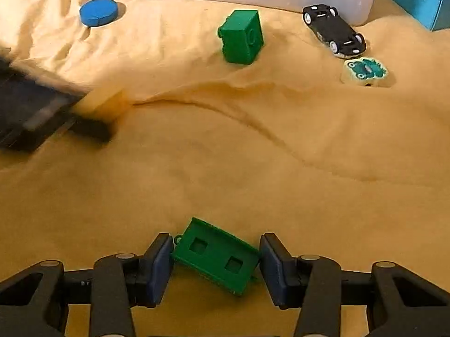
Imagine looking back at the camera from the far side of the scene. Would the green cube brick at pixel [242, 36] be on your left or right compared to the black toy car?
Right.

Which way should a wrist camera swing, left or right, to re-center its view from the green cube brick at pixel [242, 36] to the black toy car?
Right.

If you faced the camera, which of your ears, left or right, would be farther from the blue disc?
Left.

If the flat green brick at pixel [216, 261] were moved to the other side of the blue disc, which way would it travel in the picture, right or left?
Left.

